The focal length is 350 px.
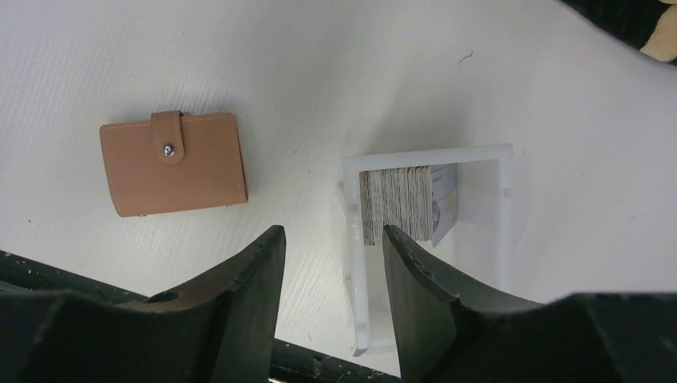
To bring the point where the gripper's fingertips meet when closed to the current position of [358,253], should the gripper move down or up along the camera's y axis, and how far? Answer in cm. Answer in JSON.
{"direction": "down", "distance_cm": 2.5}

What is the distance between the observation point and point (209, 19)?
277 mm

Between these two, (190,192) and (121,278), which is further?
(121,278)

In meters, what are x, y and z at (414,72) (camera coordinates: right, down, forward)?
(0.068, -0.105, 0.300)

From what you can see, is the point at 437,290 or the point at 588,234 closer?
the point at 437,290

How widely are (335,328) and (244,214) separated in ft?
0.461

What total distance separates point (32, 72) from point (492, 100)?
0.384 metres

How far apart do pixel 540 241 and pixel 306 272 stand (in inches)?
9.15

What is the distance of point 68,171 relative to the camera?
0.934 feet

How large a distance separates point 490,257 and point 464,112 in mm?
131

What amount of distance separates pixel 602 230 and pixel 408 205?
0.240 metres

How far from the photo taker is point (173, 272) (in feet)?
1.010

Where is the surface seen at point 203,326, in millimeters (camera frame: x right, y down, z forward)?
(-23, 23, 59)

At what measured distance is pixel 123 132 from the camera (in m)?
0.266

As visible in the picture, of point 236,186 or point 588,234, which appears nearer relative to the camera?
point 236,186

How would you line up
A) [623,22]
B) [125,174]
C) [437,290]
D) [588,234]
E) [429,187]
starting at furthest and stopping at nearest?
[588,234]
[623,22]
[125,174]
[429,187]
[437,290]

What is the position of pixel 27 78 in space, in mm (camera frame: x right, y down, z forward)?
(-244, -90, 270)

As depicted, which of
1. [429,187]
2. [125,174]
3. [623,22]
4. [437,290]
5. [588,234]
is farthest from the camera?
[588,234]

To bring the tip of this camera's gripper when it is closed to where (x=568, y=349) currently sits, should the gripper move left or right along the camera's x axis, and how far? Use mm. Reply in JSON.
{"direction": "right", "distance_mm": 26}

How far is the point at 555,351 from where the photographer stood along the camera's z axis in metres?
0.038

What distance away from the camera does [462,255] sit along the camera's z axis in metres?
0.313

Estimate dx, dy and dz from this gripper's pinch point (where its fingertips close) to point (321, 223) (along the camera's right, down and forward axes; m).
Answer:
(-0.012, 0.011, 0.164)

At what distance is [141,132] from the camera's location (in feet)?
0.878

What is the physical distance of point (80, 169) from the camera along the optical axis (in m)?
0.285

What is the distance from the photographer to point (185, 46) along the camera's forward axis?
27.8 centimetres

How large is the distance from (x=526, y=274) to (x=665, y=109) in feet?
0.673

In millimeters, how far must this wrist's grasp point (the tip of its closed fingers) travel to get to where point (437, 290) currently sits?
75
